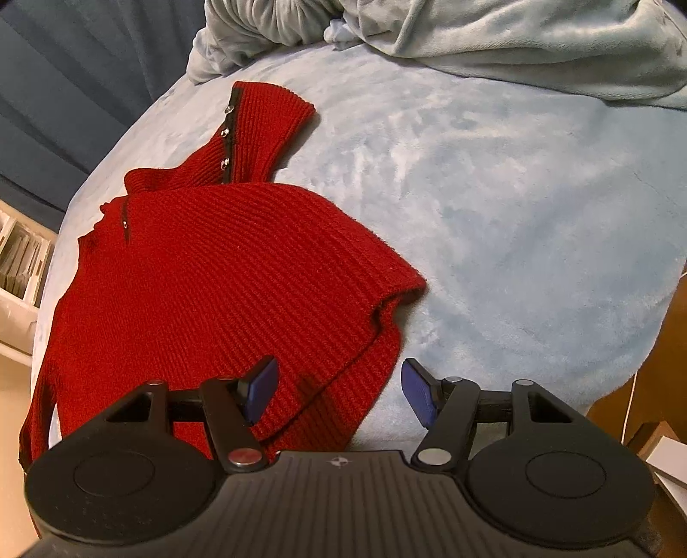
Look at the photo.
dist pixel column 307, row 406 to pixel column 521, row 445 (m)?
approx. 0.151 m
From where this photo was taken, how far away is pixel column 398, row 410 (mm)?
approx. 178 mm
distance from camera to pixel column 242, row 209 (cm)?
approx. 26.4 cm
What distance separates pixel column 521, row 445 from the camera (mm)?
approx. 56 mm
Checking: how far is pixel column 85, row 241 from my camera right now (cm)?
approx. 47.9 cm
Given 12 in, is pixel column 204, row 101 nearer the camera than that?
no
